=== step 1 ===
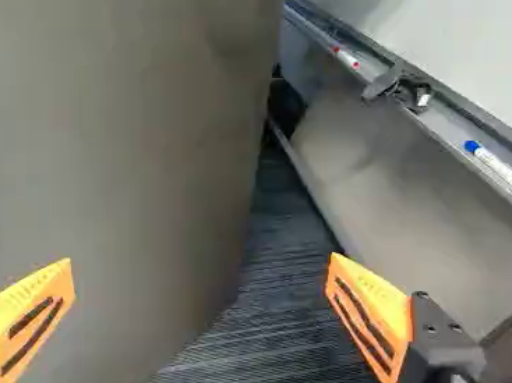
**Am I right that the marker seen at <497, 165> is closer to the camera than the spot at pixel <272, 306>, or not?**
yes

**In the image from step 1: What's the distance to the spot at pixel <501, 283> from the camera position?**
854 millimeters

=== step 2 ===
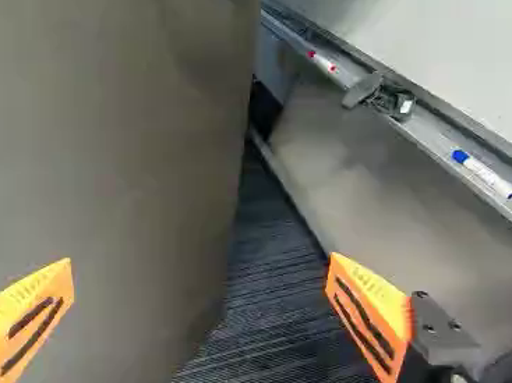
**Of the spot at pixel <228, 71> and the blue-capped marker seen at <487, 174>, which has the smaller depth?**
the spot at pixel <228, 71>

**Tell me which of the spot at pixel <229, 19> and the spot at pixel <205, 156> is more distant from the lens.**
the spot at pixel <205, 156>

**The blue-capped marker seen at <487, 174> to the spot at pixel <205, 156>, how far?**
487 millimeters

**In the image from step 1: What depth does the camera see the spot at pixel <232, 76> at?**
517 millimeters

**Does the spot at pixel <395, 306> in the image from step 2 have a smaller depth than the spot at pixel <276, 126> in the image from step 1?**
yes

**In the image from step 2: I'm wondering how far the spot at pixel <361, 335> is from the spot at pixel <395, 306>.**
21 millimeters

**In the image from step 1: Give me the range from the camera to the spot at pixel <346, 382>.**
1021 millimeters

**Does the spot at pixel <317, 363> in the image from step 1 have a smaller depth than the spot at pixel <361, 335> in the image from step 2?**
no

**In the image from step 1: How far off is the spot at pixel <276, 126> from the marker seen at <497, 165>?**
1221 millimeters

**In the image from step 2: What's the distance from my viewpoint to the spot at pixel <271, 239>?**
1348 millimeters

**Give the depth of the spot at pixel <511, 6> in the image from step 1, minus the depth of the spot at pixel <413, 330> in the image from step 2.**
523 millimeters

